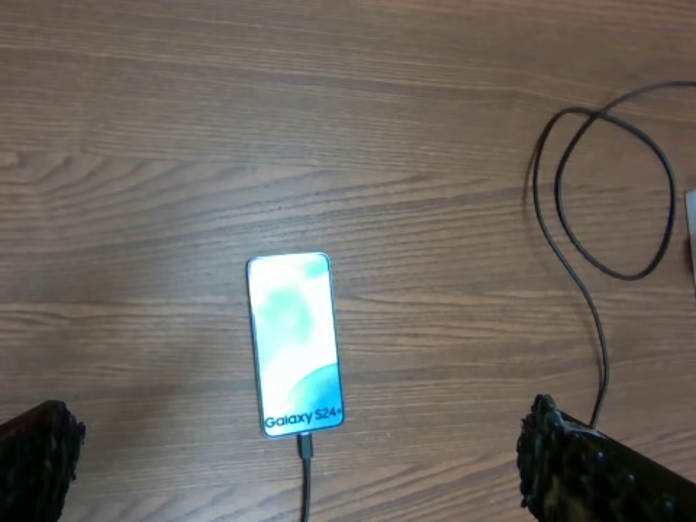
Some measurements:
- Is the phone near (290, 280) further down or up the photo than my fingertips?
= Up
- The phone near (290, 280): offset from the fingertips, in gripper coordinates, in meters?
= left 0.014; down 0.129; forward 0.303
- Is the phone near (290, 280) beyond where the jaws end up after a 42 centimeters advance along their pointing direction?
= No
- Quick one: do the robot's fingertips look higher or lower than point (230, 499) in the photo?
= Higher
